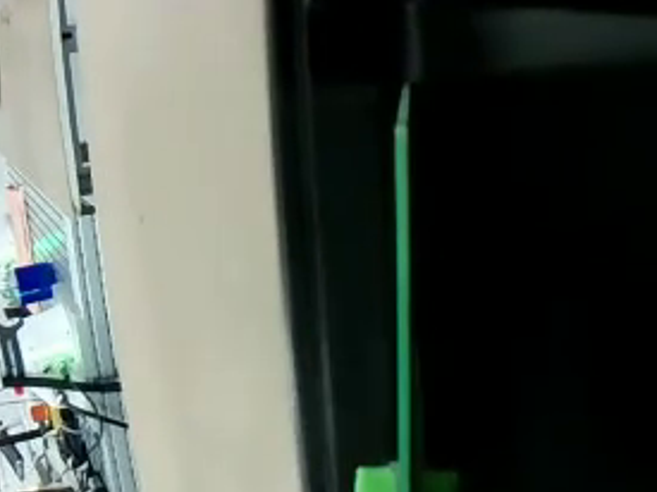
camera-to-point (87, 431) distance:
1.62 meters
farther object (point (154, 476) | point (39, 84)):
point (39, 84)
nearer to lens (point (34, 68) / point (137, 173)):
point (137, 173)
